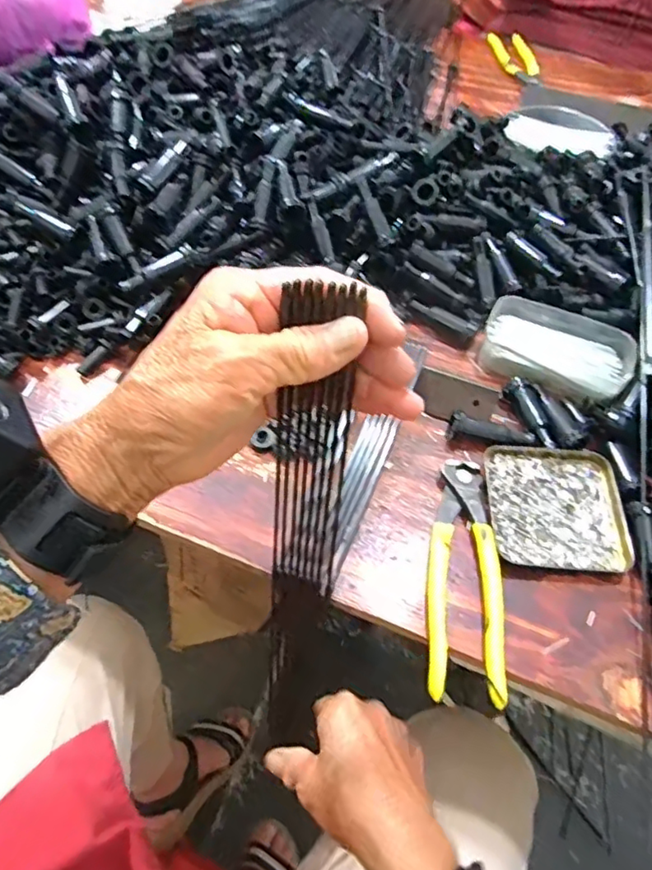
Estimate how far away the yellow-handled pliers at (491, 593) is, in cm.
40.0
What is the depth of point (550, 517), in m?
0.430
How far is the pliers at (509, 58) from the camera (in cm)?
83.8
